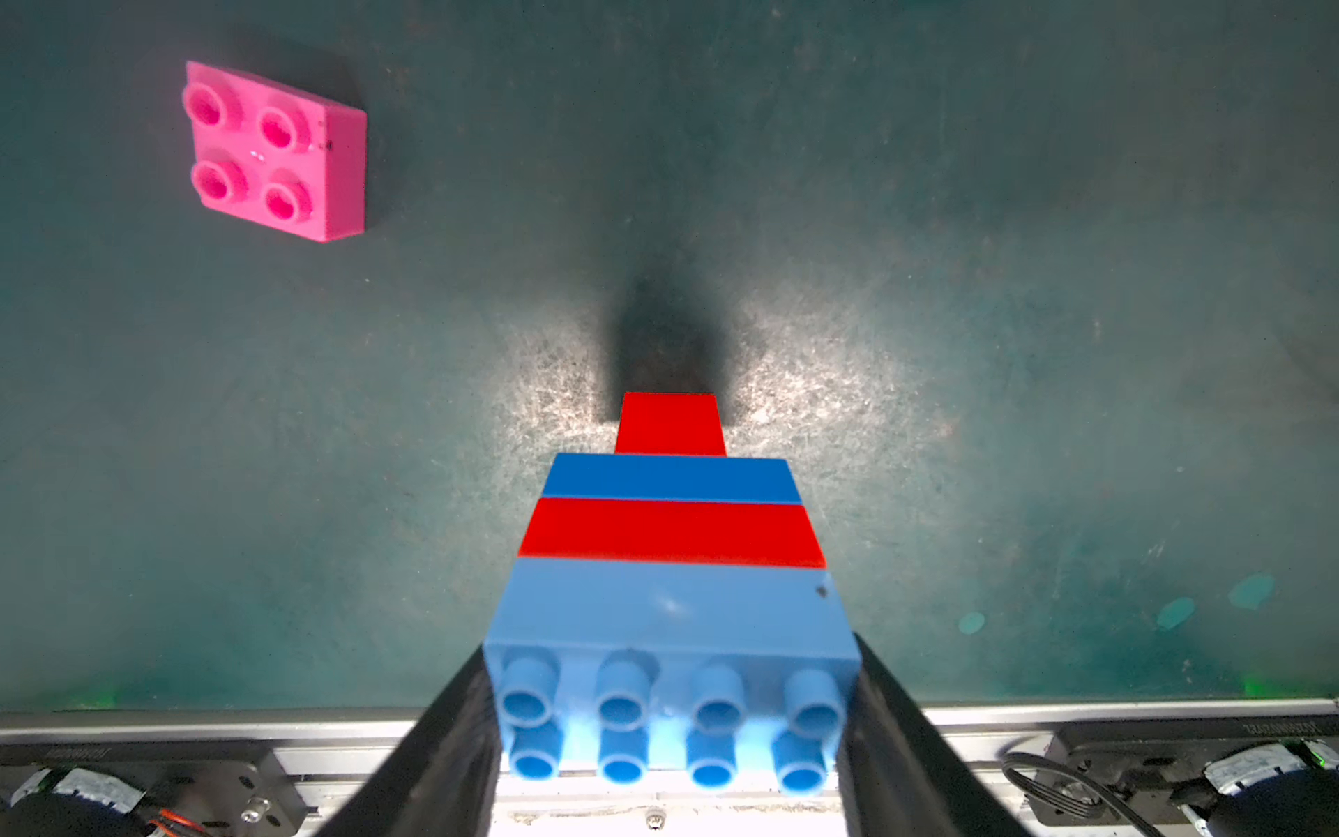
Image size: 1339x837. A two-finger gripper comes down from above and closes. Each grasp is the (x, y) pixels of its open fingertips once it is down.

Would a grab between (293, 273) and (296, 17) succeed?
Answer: Yes

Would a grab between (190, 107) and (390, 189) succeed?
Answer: Yes

